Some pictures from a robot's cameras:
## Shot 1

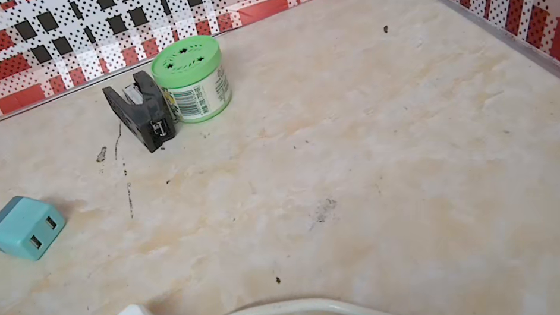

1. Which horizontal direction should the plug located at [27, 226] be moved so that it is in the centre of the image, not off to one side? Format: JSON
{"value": "right"}
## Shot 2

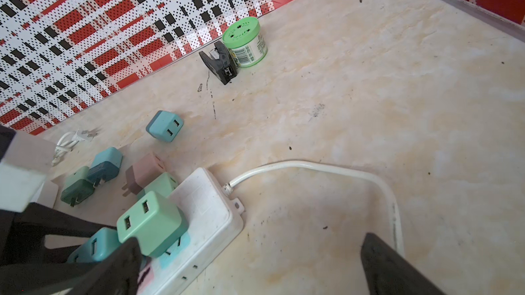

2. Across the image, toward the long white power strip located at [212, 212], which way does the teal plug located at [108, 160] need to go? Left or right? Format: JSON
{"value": "right"}
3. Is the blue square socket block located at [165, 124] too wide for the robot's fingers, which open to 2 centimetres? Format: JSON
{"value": true}
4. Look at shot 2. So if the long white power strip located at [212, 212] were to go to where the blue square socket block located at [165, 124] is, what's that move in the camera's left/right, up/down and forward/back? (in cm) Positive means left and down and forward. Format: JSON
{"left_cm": 9.5, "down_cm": -7.8, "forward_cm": 13.5}
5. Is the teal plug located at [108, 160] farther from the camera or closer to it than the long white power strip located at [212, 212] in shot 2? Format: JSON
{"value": "farther"}
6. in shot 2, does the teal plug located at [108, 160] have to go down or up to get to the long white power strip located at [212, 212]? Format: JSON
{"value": "down"}
